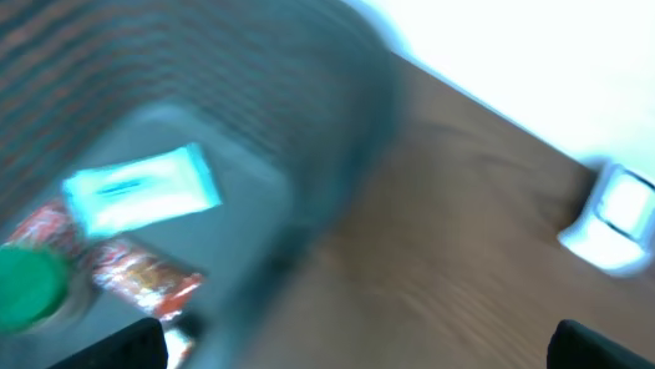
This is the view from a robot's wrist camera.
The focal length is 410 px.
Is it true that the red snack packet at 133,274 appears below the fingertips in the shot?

no

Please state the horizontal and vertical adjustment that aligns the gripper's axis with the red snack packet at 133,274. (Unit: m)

0.222 m left and 0.174 m down

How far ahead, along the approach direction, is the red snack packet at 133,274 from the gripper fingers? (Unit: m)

0.259 m

